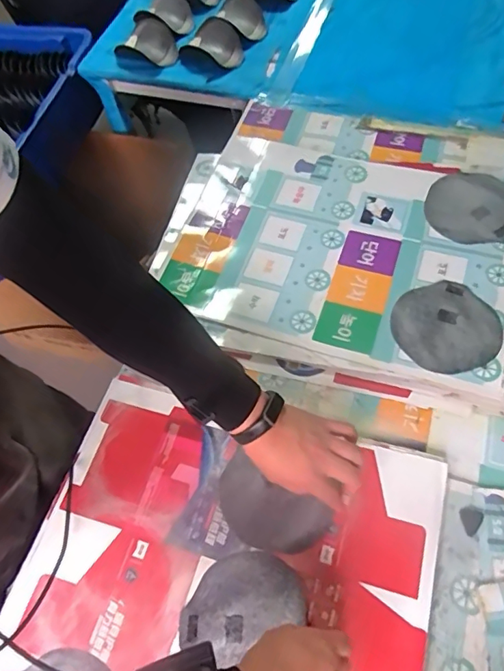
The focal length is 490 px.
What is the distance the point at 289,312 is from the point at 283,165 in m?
0.327

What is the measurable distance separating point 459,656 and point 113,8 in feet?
5.796

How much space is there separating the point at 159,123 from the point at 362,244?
1208 mm

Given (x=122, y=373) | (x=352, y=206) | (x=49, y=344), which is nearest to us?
(x=122, y=373)

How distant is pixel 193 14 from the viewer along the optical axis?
3.969ft

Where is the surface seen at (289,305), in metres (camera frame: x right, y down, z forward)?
(0.058, -0.047, 0.760)

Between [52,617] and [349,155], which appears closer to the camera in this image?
[52,617]

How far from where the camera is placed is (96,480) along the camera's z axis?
647mm

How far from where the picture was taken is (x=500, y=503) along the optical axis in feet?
1.957

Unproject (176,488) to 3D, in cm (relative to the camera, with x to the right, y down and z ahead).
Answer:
(-9.8, 19.7, 63.8)

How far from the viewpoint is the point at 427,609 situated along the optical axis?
1.775 feet

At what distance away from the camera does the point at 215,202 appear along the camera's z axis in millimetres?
887

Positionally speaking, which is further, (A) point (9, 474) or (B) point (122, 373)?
(B) point (122, 373)

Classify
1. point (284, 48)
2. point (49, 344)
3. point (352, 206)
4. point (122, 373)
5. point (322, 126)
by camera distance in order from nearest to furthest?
point (122, 373) < point (352, 206) < point (322, 126) < point (284, 48) < point (49, 344)

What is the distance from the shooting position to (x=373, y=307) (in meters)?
0.744

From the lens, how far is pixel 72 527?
621 millimetres

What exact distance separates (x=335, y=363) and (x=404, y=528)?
0.762 ft

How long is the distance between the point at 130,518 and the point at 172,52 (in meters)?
0.993

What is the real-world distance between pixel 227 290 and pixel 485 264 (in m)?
0.406

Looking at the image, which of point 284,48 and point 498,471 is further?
point 284,48

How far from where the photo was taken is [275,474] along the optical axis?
0.555 meters

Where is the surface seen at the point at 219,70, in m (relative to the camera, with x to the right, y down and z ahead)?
(-0.071, -0.578, 1.075)

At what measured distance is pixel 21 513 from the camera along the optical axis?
62.7cm
